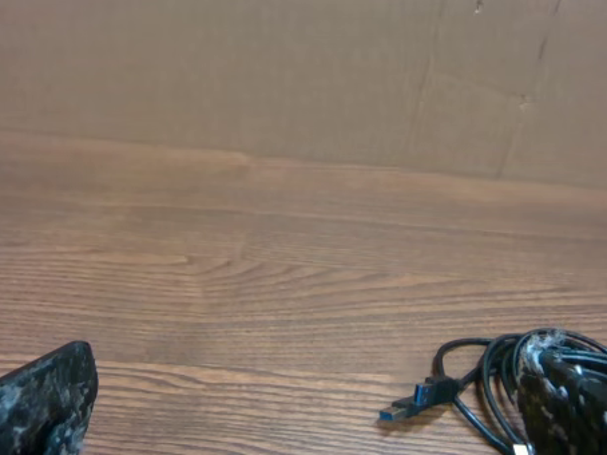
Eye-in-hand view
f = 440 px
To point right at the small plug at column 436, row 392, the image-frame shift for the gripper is down.
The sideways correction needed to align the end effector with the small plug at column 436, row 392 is 7.8 centimeters right.
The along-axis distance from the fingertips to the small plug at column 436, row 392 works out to 12.7 centimeters.
